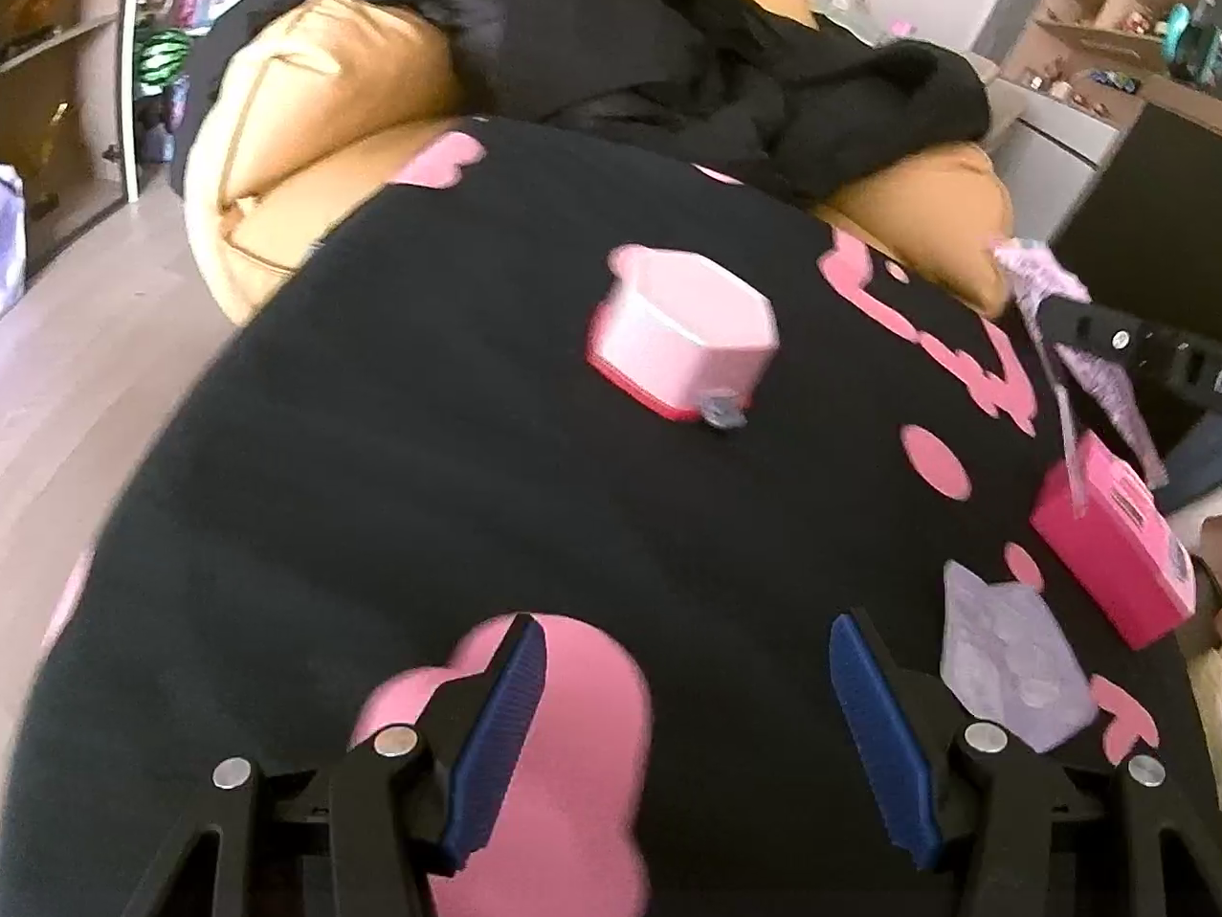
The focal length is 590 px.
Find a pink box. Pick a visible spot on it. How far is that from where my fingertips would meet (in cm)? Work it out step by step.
Where the fingertips would meet: pixel (683, 637), depth ≈ 13.1 cm
Pink box: pixel (682, 332), depth ≈ 19.3 cm
Forward = object depth − fingertip depth = 19.3 − 13.1 = 6.2 cm
Right of the fingertips ≈ 0.0 cm
Down from the fingertips ≈ -8.6 cm
Distance = √(forward² + right² + down²) = √(6.2² + 0.0² + (-8.6)²) = 10.6 cm
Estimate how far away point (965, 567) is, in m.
0.226
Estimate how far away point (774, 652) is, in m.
0.166
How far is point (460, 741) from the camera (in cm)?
7.5
